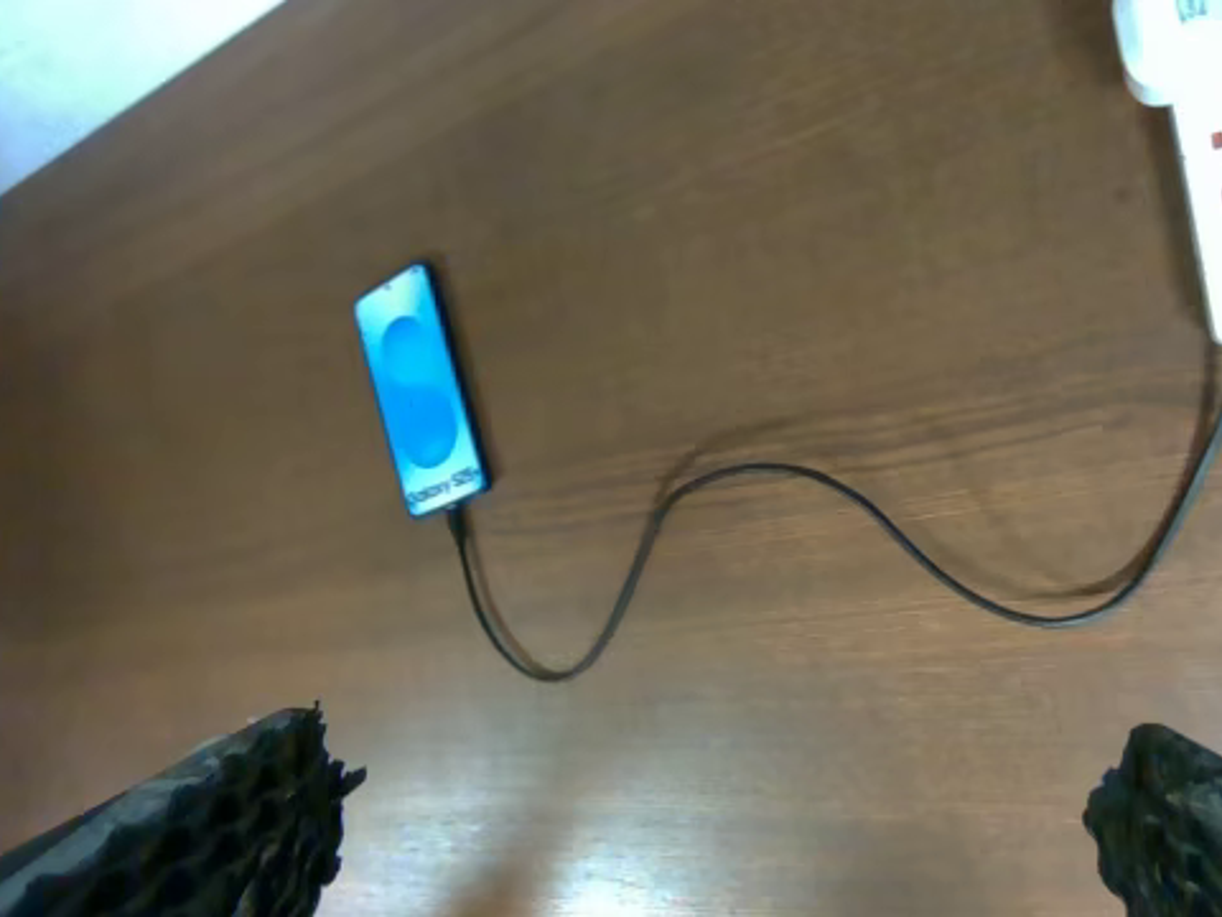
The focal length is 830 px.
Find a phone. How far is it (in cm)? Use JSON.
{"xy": [434, 436], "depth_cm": 54.2}
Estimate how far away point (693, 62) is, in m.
0.46
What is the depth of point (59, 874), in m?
0.06
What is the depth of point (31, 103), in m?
0.66
